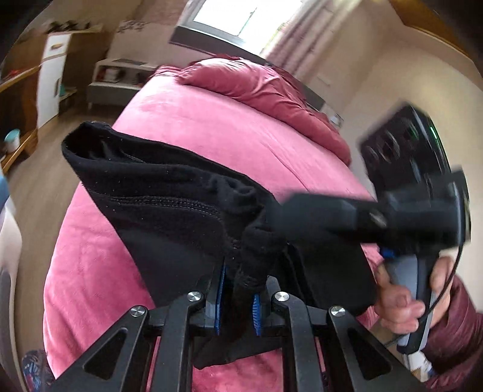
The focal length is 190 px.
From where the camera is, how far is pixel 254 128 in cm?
77.5

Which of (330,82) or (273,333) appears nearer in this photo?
(273,333)

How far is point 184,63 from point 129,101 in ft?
2.122

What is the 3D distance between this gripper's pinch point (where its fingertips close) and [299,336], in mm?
82

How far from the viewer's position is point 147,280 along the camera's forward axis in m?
0.153

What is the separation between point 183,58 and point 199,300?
6.400ft

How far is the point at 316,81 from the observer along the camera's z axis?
1806mm

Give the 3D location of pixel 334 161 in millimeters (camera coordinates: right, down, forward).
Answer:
(759, -385, 1289)

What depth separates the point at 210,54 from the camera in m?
1.288

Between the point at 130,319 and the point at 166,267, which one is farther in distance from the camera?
the point at 166,267

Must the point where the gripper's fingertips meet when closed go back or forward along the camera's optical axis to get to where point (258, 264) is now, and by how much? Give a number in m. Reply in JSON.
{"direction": "back", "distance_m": 0.054}

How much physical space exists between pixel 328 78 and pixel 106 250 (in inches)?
108.81

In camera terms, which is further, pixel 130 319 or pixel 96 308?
pixel 96 308

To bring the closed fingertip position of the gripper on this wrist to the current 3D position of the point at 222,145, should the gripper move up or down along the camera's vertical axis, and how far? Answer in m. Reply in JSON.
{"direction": "up", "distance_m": 0.217}

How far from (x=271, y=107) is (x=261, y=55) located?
99.1 cm

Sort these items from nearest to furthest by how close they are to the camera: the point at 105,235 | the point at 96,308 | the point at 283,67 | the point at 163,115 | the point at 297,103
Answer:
the point at 96,308
the point at 105,235
the point at 163,115
the point at 297,103
the point at 283,67

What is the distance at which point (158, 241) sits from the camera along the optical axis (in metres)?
0.154

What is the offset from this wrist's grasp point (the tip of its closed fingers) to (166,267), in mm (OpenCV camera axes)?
(-64, 16, 21)

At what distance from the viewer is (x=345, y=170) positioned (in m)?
1.291

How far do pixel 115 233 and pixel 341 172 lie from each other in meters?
1.300

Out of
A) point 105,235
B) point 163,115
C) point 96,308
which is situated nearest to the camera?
point 96,308

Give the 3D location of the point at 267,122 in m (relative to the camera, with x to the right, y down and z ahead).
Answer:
(0.176, -0.523, 1.004)

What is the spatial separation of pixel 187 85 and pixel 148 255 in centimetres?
105.3

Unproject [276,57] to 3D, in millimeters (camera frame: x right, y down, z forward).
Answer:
(410, -1651, 1465)

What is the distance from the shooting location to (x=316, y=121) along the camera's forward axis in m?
1.320

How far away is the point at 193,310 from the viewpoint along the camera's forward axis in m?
0.070

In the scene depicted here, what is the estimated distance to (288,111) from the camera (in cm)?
118.1
